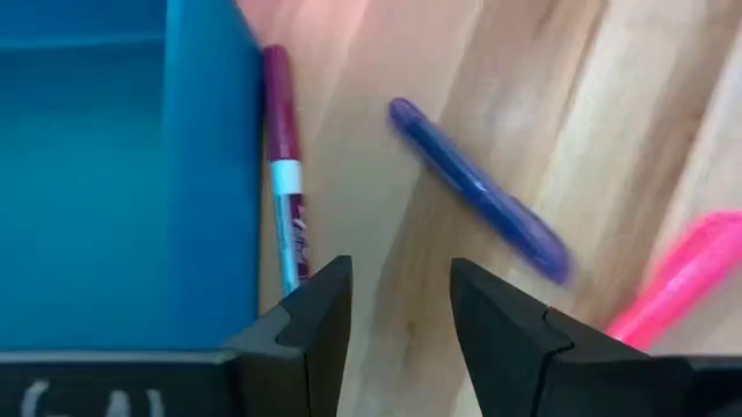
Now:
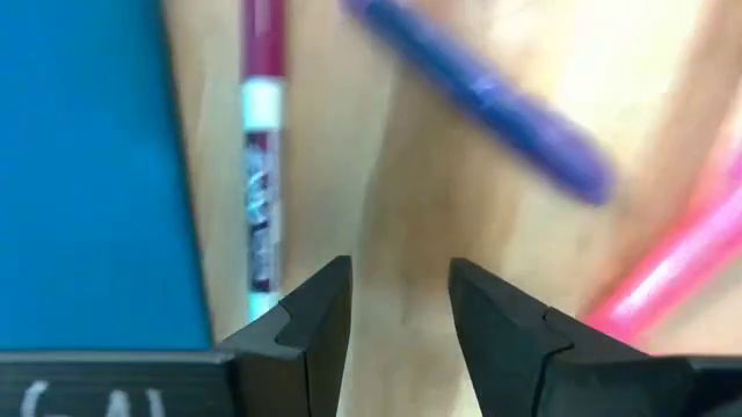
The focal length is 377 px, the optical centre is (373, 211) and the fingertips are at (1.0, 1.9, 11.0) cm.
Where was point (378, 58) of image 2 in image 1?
[407, 162]
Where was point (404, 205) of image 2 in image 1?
[415, 272]
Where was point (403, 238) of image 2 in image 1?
[412, 298]
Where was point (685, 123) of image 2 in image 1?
[630, 232]
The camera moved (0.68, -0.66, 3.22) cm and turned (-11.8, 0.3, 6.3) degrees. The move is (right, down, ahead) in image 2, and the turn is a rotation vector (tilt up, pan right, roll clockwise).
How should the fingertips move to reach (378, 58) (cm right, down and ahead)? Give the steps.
Match in image 1: (407, 162)
Lens distortion: small
With the camera's turn undone = (407, 162) rotated by (11.8, -0.3, -6.3) degrees = (396, 76)
Disparity in x = 396 − 378 = 18 px
Pixels from centre = 396 − 373 = 23 px
Depth = (focal length × move right − pixels from centre × move ahead) / disparity = (377 × 0.68 − 23 × 3.22) / 18 = (256.36 − 74.06) / 18 = 182.3 / 18 = 10.1 cm
Right of the camera = (x − centre x) × depth / focal length = (378 − 373) × 10.1 / 377 = 0.1 cm
Down from the camera = (y − centre y) × depth / focal length = (58 − 211) × 10.1 / 377 = -4.1 cm
From the fingertips = (right, down, depth) − fingertips = (0.1, -4.1, 10.1) − (1.0, 1.9, 11.0) = (-0.9, -6.0, -0.9) cm
If I closed now, would that point be between the fingertips? no
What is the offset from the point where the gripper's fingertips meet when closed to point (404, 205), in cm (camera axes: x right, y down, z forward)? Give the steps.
Match in image 1: (415, 272)
Lens distortion: small
With the camera's turn undone = (415, 272) rotated by (11.8, -0.3, -6.3) degrees = (415, 189)
Disparity in y = 189 − 205 = -16 px
Pixels from centre = 189 − 211 = -22 px
Depth = (focal length × move down − pixels from centre × move ahead) / disparity = (377 × (-0.66) − (-22) × 3.22) / (-16) = (-248.82 − (-70.84)) / (-16) = -177.98 / (-16) = 11.1 cm
Right of the camera = (x − centre x) × depth / focal length = (404 − 373) × 11.1 / 377 = 0.9 cm
Down from the camera = (y − centre y) × depth / focal length = (205 − 211) × 11.1 / 377 = -0.2 cm
From the fingertips = (right, down, depth) − fingertips = (0.9, -0.2, 11.1) − (1.0, 1.9, 11.0) = (-0.1, -2.1, 0.1) cm
If I closed now, would that point be between the fingertips? no
